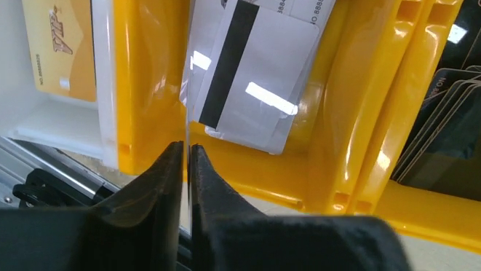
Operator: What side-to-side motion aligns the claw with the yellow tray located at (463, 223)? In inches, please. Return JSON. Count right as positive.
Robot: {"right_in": 6.5}
